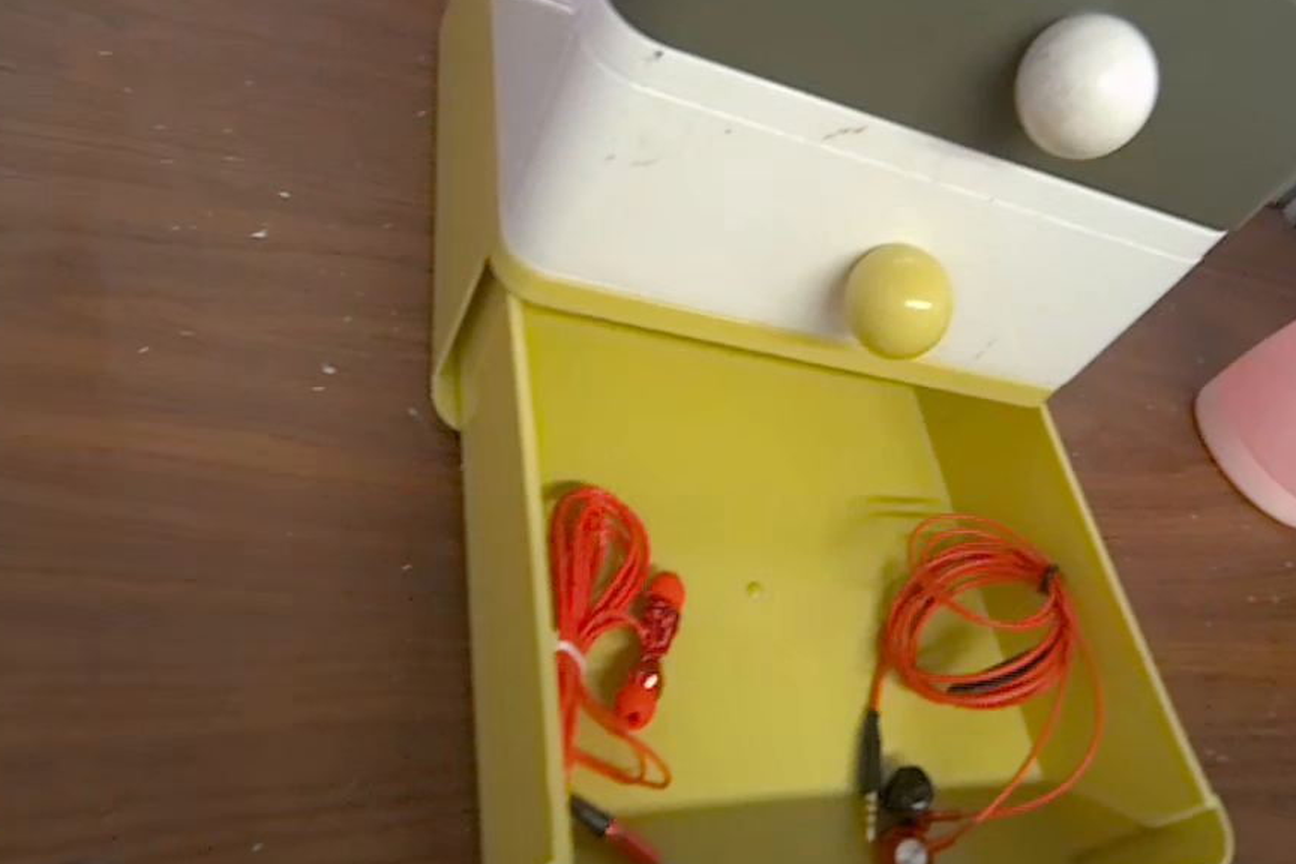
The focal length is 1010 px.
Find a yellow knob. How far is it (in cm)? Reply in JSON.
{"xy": [902, 302], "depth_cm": 26.4}
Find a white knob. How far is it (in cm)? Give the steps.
Location: (1091, 59)
Edge pixels: (1038, 37), (1134, 134)
Apparent span = √((1134 − 1038)² + (134 − 37)²) = 136 px
Physical span ≈ 2.9 cm
Distance = focal length × physical span / apparent span = 1010 × 2.9 / 136 = 21.5 cm
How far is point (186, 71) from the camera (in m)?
0.358
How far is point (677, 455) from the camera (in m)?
0.331
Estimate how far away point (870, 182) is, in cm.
25.6
